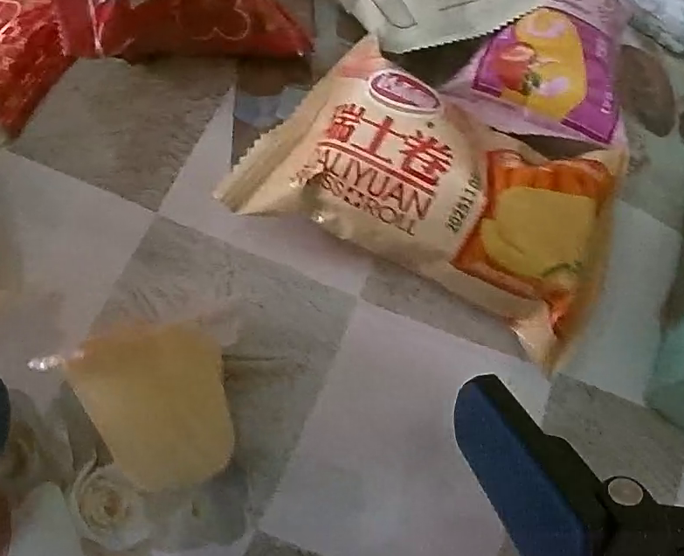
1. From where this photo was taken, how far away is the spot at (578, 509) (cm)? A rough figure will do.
The depth is 7 cm.
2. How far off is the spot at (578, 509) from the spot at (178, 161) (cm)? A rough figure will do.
Just about 14 cm.
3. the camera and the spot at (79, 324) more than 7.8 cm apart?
Yep
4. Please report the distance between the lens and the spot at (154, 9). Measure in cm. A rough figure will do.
About 12 cm from the camera.
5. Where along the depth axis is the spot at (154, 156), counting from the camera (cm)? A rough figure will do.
15 cm or so.
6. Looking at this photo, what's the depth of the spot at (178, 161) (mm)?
The camera is 153 mm from the spot at (178, 161).
